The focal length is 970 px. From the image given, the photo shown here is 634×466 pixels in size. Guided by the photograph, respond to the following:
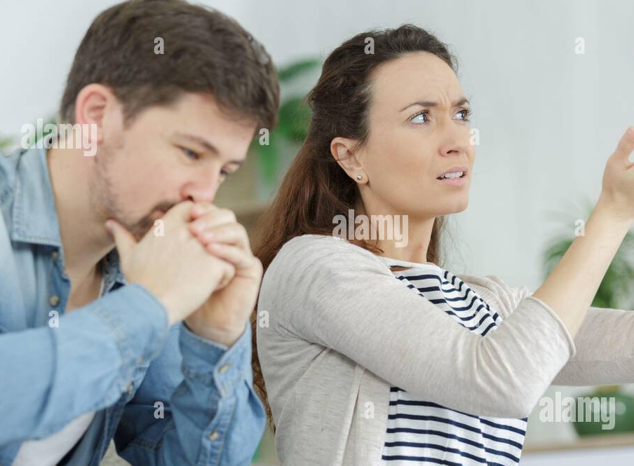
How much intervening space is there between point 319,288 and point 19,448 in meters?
0.43

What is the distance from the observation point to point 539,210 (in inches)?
152

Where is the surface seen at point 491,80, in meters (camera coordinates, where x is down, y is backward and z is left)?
(-0.64, -4.01, -0.73)

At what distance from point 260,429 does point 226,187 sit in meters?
3.20

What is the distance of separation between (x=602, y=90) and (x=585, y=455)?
5.30 feet

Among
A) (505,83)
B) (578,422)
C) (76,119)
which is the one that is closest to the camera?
(76,119)

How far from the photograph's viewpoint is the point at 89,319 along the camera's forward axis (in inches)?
34.6

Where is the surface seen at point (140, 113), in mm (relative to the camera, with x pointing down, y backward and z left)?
(-120, -987, 177)

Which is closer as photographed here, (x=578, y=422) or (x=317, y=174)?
(x=317, y=174)

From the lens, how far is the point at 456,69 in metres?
1.62

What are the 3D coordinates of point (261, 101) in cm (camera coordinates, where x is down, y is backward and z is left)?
(-14, -102, 6)

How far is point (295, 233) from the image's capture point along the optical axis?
5.12ft

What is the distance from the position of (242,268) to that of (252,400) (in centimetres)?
18

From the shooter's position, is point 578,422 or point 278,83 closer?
point 278,83

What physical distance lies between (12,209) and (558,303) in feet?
2.15

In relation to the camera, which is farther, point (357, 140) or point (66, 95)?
point (357, 140)

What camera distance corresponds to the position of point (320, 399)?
4.22 ft

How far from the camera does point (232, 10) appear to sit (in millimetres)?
4890

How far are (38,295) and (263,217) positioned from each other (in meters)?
0.66

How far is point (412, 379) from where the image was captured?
3.89ft

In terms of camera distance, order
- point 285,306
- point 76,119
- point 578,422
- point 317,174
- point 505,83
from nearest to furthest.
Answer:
point 76,119, point 285,306, point 317,174, point 578,422, point 505,83

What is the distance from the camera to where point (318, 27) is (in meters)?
4.64

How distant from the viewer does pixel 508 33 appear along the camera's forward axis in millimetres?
4008
